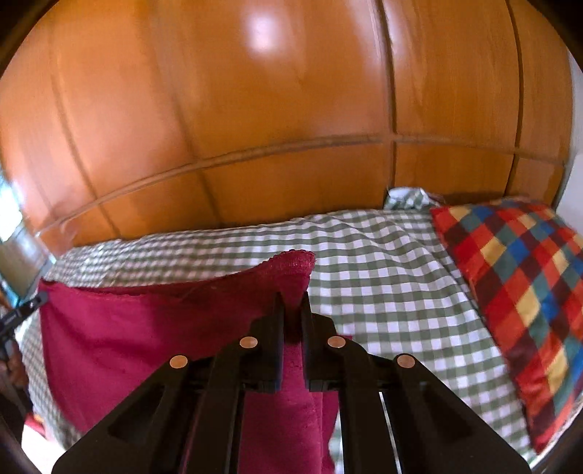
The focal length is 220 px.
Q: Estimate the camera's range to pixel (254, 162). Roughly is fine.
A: It's roughly 0.41 m from the lens.
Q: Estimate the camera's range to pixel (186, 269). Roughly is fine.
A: It's roughly 0.38 m from the lens.
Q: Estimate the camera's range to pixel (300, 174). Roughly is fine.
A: It's roughly 0.43 m from the lens.
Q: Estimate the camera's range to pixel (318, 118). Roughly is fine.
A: It's roughly 0.35 m from the lens.
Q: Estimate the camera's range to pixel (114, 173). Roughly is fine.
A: It's roughly 0.42 m from the lens.
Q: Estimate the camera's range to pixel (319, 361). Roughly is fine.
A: It's roughly 0.07 m from the lens.
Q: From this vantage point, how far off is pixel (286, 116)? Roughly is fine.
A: 0.35 m.
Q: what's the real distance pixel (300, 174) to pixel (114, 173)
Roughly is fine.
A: Roughly 0.48 m in a straight line.
